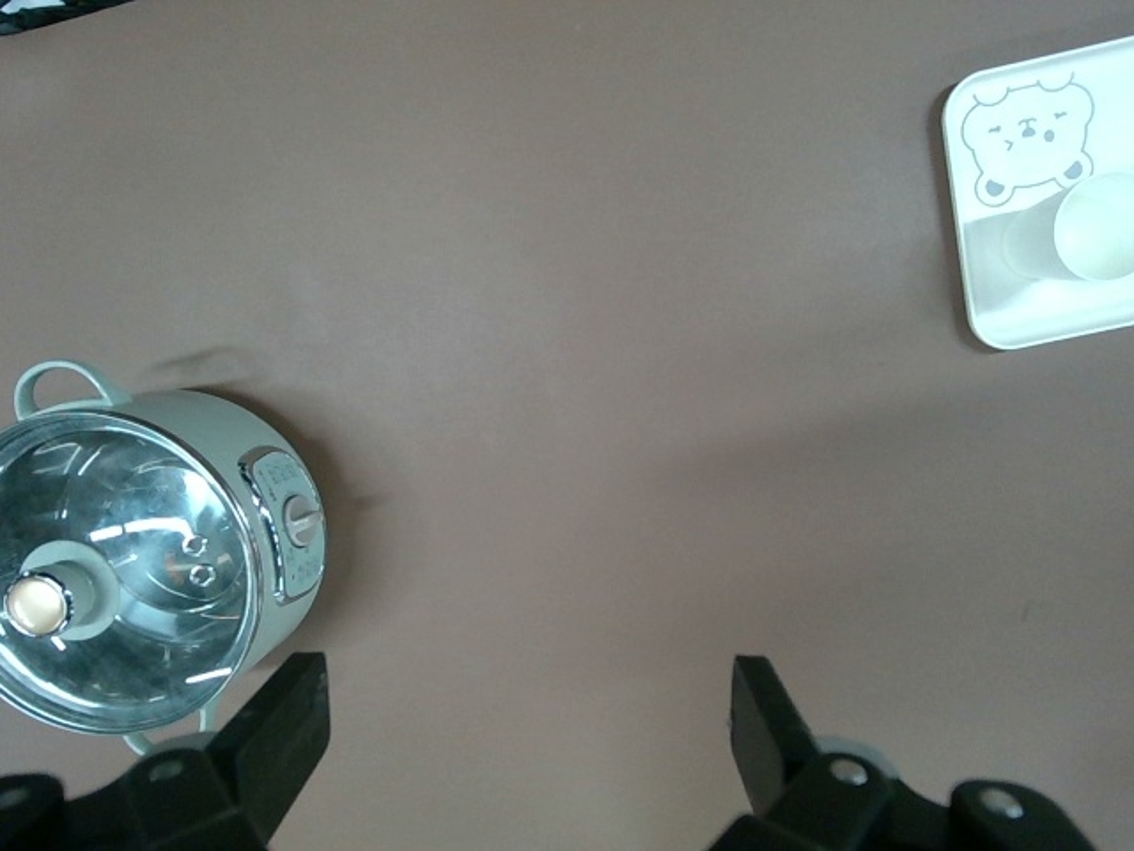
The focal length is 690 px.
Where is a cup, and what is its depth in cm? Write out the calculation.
Location: (1076, 234)
Edge pixels: (1068, 190), (1068, 279)
Size in pixels = 279 - 190 = 89 px
True size ≈ 6.6 cm
Depth = focal length × true size / size in pixels = 690 × 6.6 / 89 = 51.2 cm
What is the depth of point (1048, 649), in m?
0.605
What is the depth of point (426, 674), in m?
0.631
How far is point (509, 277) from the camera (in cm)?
58.1
